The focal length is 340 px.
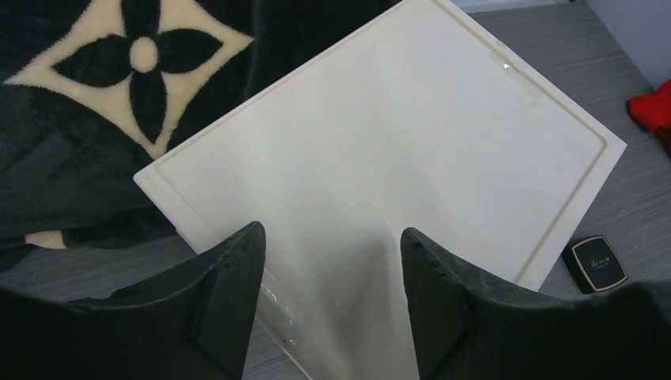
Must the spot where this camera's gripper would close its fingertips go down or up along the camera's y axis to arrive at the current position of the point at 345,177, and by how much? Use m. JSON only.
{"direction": "up", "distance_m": 0.025}

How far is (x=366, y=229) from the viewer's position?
16.4 cm

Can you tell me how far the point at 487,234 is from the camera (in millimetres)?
174

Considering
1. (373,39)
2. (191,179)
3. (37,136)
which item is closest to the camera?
(191,179)

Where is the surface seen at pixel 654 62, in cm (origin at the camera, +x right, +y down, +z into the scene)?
(59.8, -24.3, 63.5)

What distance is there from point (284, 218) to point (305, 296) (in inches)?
1.44

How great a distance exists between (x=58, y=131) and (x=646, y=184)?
2.441 feet

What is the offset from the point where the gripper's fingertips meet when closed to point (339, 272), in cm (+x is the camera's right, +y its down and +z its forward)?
(0.4, 1.8, 0.4)

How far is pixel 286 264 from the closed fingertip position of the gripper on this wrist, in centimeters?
2.4

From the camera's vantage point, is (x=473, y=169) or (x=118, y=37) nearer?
(x=473, y=169)

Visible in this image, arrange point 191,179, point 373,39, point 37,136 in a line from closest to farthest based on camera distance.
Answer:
point 191,179 → point 373,39 → point 37,136

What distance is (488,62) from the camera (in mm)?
221

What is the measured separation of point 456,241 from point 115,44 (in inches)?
9.84

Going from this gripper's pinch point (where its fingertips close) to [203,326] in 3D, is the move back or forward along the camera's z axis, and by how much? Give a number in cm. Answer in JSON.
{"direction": "back", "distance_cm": 6.8}

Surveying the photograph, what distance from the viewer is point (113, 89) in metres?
0.238

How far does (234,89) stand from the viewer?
269 mm

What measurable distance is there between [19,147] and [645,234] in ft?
2.374

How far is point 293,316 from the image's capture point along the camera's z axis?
143 millimetres

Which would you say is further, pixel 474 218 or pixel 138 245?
pixel 138 245

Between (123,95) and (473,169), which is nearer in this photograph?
(473,169)

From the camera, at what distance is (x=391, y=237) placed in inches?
6.50

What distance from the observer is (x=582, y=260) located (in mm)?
435

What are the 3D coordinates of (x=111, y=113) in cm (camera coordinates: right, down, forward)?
(-16.1, -5.7, 24.5)

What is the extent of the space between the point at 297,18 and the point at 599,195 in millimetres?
508

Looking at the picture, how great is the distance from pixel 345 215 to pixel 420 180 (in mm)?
46

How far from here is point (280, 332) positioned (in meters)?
0.139

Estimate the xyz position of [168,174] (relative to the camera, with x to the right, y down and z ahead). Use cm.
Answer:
(-7.7, -0.8, 15.7)
